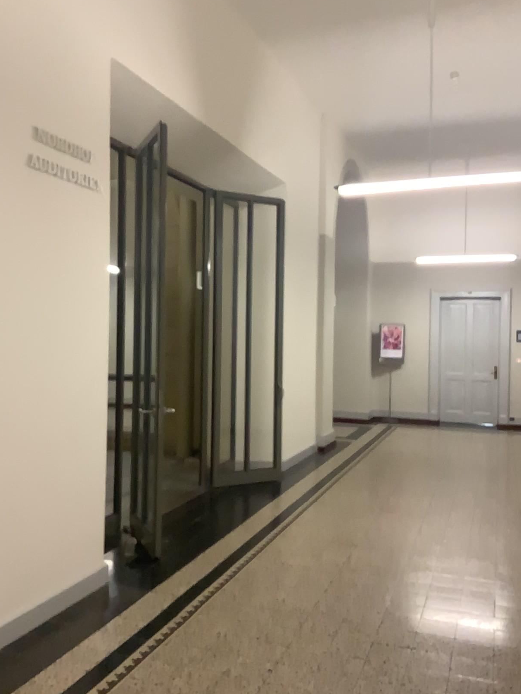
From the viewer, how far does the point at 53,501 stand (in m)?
3.96

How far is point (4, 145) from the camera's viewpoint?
11.3 feet

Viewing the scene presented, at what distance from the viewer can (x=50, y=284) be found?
386 cm

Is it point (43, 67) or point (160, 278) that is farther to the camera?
point (160, 278)

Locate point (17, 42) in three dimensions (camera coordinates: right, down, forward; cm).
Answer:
(-125, -158, 353)

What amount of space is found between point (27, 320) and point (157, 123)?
6.35 feet

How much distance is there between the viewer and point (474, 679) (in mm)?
3347

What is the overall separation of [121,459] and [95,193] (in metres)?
1.75

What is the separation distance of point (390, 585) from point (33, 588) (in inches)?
85.2

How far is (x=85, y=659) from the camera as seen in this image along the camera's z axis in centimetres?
341

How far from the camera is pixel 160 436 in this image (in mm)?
4930

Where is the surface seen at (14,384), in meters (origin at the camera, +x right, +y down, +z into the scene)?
(-1.28, 0.20, 3.59)

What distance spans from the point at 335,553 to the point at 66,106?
11.3 feet

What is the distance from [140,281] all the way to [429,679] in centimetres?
286

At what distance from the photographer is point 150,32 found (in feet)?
16.1

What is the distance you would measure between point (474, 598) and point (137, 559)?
2.17m

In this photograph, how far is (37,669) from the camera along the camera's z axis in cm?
331

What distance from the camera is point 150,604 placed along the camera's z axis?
407 cm

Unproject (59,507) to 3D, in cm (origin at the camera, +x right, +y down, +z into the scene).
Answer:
(-116, 93, 403)
